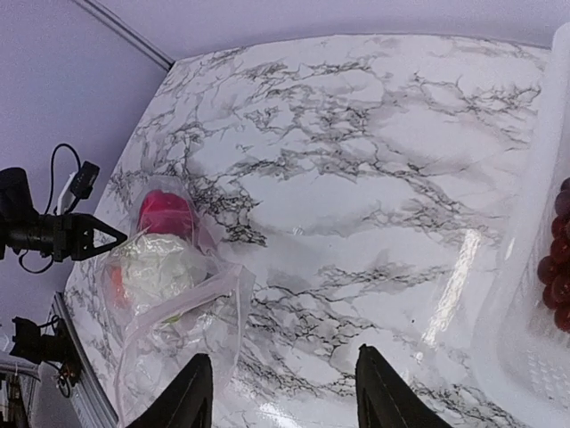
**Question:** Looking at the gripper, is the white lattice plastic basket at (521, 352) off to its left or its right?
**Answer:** Right

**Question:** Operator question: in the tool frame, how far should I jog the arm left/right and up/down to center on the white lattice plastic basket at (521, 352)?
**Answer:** 18.8 centimetres right, 8.4 centimetres down

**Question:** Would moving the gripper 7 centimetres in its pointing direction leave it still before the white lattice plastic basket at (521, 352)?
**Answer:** No

